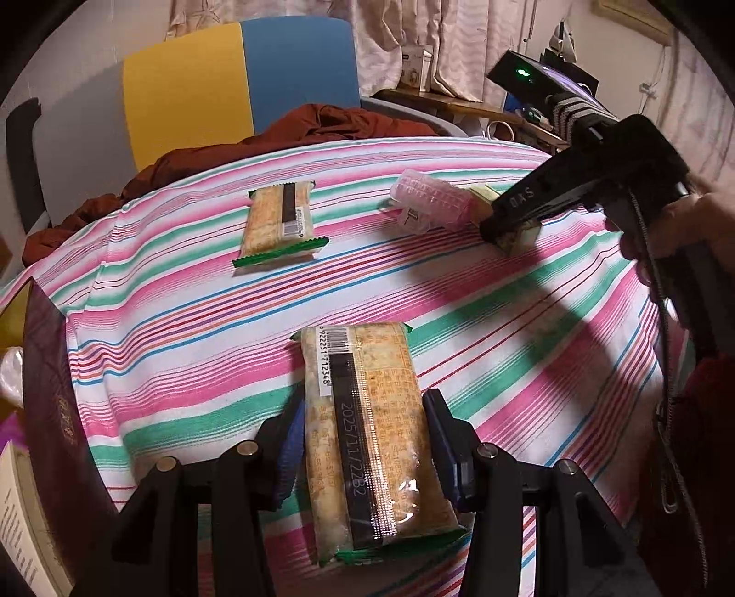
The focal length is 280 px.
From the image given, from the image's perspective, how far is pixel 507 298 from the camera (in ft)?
0.579

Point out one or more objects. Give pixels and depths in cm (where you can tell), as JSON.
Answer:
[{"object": "long snack packet", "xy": [363, 431], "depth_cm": 10.0}, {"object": "dark red book", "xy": [49, 403]}, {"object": "rust-coloured cloth", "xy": [322, 123], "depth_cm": 48.3}]

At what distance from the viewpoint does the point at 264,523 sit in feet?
0.285

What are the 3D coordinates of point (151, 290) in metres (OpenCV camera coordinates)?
(-0.156, -0.022, 0.162)

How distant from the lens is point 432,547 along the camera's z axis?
0.247ft

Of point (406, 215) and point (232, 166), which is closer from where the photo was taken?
point (406, 215)

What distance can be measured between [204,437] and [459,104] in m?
1.066

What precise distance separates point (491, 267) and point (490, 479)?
0.169 meters

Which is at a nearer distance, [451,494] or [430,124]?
[451,494]

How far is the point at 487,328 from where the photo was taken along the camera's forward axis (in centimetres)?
15.9

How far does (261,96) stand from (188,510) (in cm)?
94.1

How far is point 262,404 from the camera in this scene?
0.122 meters

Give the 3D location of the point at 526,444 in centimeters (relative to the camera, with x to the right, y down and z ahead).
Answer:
(7.9, 6.1, 11.3)

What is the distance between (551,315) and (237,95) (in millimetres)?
912

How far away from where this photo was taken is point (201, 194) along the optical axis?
250 millimetres

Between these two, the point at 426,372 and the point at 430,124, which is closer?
the point at 426,372

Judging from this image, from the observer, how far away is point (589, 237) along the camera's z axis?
0.253 metres

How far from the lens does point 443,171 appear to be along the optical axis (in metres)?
0.314
